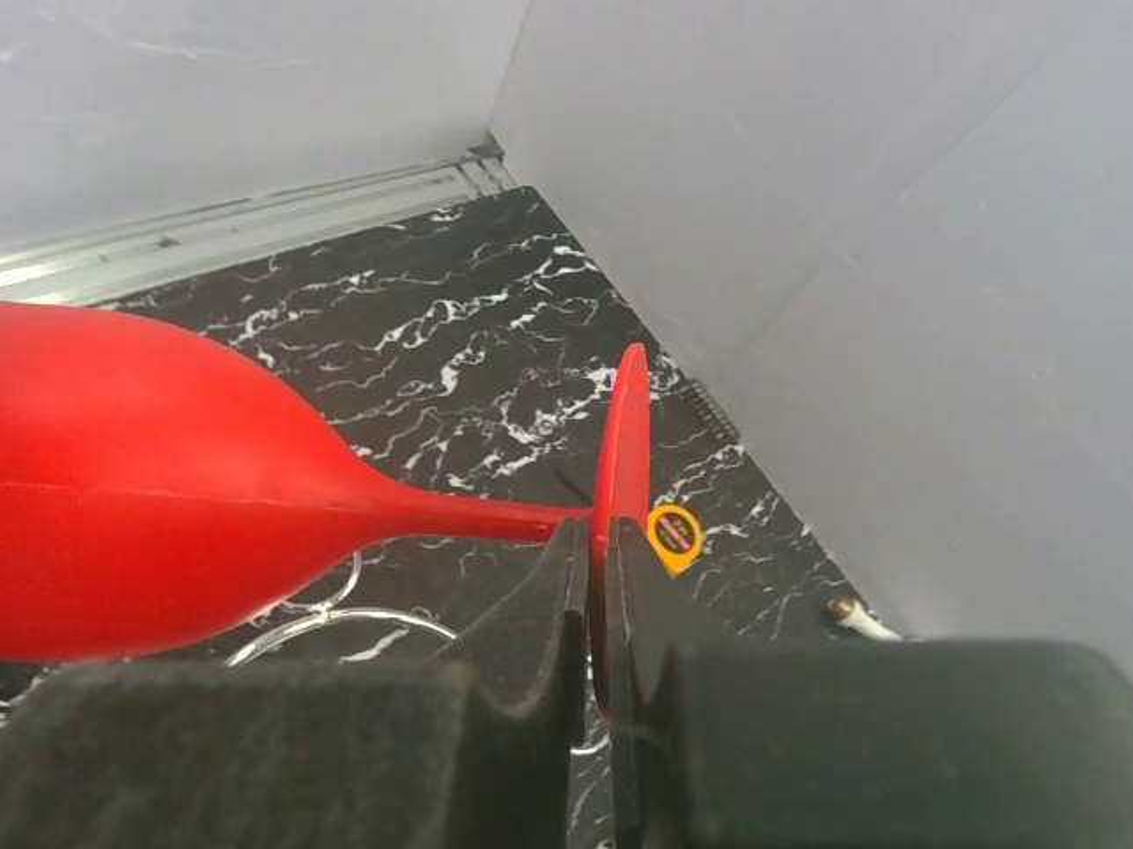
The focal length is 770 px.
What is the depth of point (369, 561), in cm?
58.1
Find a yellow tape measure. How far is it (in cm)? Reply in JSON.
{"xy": [677, 538], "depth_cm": 68.0}
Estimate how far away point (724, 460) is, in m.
0.77
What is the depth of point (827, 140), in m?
0.61
